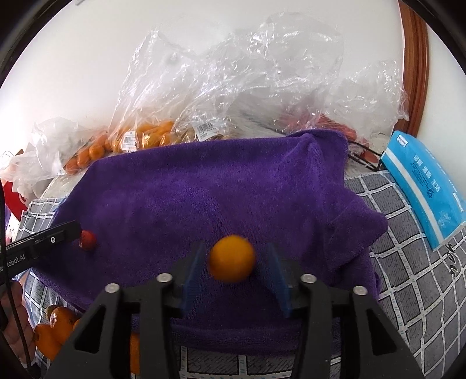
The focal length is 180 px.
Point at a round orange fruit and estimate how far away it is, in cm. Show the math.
Pixel: (232, 257)
Opposite edges: (209, 252), (254, 265)
Size in pixels = √((254 − 209)² + (265 − 252)²) = 47 px
True size ≈ 3.1 cm
Distance = focal length × true size / size in pixels = 180 × 3.1 / 47 = 11.9 cm
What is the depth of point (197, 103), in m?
0.23
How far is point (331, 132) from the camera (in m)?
0.20
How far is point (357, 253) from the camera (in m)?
0.10
